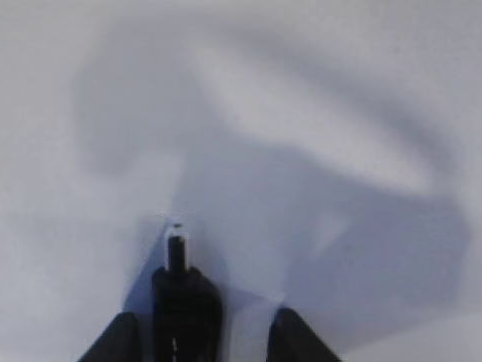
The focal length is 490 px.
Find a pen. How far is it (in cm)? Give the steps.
Location: (187, 302)
Opposite edges: (154, 353), (216, 352)
Apparent size = √((216 − 154)² + (353 − 352)²) = 62 px
True size ≈ 1.4 cm
Depth = focal length × true size / apparent size = 490 × 1.4 / 62 = 11.1 cm
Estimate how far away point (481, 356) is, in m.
0.116
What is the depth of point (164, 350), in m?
0.111
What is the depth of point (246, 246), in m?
0.110
